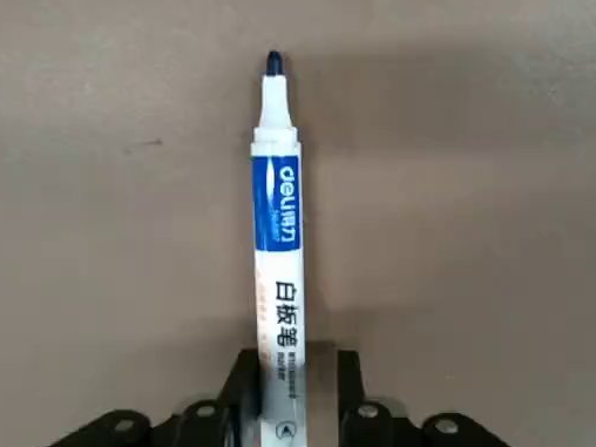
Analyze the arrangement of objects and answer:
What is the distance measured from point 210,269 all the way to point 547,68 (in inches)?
4.88

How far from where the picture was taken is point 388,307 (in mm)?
156

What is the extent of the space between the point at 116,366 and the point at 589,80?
18.4 cm

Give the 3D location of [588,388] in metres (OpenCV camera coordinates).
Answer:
(0.107, 0.061, 0.160)

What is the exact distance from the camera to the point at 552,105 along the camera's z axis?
0.136 meters

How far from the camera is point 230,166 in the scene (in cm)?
14.6

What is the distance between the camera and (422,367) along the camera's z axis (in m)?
0.161

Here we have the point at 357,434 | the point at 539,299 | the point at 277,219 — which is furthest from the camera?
the point at 539,299

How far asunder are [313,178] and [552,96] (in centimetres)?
7.8

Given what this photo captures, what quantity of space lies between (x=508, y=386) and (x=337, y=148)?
0.107 meters

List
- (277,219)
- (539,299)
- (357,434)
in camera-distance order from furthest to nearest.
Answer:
(539,299) → (277,219) → (357,434)

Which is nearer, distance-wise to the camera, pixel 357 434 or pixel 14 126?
pixel 357 434

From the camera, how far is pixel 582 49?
13.1 cm

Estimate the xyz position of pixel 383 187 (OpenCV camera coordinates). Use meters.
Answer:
(0.027, -0.012, 0.145)

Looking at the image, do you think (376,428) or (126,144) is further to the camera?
(126,144)

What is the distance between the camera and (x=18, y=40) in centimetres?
14.0

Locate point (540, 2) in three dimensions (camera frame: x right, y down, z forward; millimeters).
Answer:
(71, -65, 129)

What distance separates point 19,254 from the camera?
158 millimetres

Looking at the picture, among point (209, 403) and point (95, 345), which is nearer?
point (209, 403)

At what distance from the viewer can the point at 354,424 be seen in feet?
0.336

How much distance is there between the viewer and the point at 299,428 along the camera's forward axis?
14.5 cm

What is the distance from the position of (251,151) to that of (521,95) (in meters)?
0.084

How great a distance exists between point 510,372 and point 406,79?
0.362ft
